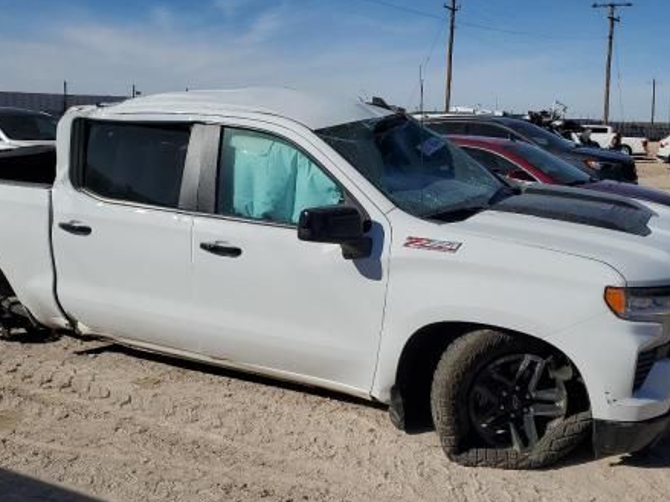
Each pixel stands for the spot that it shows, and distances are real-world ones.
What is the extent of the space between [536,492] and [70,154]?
338 cm

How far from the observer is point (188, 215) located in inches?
179

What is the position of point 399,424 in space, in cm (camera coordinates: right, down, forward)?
(34, 93, 428)

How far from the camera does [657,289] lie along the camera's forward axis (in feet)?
11.9

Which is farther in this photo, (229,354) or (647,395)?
(229,354)

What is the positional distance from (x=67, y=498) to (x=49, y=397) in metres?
1.35

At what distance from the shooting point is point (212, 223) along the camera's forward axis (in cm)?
446

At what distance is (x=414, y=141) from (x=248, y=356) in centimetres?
165

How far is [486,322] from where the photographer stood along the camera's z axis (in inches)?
150

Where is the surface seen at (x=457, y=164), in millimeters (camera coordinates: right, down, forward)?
(765, -544, 5075)

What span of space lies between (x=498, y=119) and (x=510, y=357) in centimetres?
1083

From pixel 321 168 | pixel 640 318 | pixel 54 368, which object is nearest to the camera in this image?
pixel 640 318

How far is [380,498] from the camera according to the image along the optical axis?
377cm

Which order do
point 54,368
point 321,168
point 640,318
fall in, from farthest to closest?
point 54,368 → point 321,168 → point 640,318

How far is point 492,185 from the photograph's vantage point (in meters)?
5.08

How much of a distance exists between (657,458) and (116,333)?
10.6ft

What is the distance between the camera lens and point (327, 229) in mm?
3832

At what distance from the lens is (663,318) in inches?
144

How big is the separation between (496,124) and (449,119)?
1.08 metres

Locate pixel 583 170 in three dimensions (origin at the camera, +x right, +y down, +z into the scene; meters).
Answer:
(3.14, -1.02, 10.23)

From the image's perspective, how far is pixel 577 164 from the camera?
439 inches
